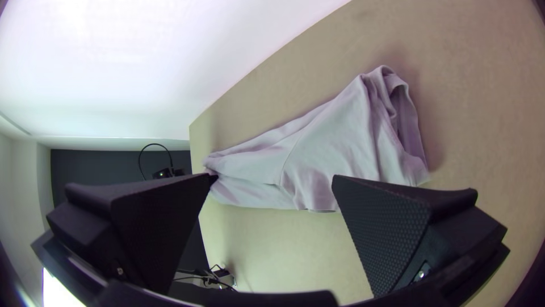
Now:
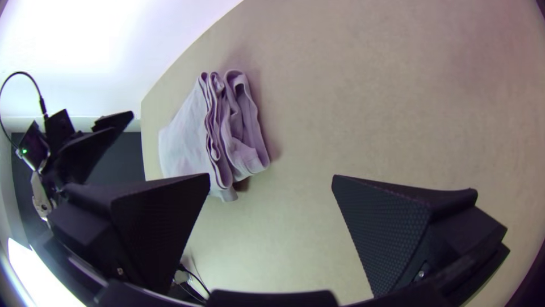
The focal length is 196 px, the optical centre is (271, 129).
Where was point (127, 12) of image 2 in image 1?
[178, 55]
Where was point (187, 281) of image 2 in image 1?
[232, 285]
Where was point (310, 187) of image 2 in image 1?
hidden
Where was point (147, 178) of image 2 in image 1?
hidden
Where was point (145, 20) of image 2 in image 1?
[195, 62]
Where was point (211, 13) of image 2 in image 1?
[255, 55]
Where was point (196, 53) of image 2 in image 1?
[244, 90]
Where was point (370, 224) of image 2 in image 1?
on the gripper
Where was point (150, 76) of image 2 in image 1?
[199, 105]
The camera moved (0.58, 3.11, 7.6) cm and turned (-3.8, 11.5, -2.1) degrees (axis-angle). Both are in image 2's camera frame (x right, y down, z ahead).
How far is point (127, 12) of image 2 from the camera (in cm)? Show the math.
Match in image 1: (178, 55)
Lens distortion: too large to triangulate
Depth ≈ 26.1 cm
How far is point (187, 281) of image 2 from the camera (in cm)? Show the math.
Match in image 1: (232, 285)
Lens distortion: too large to triangulate
Depth ≈ 51.3 cm
